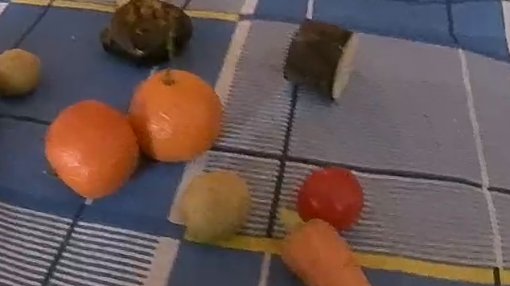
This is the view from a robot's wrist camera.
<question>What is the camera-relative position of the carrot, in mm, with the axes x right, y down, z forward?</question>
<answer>39, 39, 161</answer>
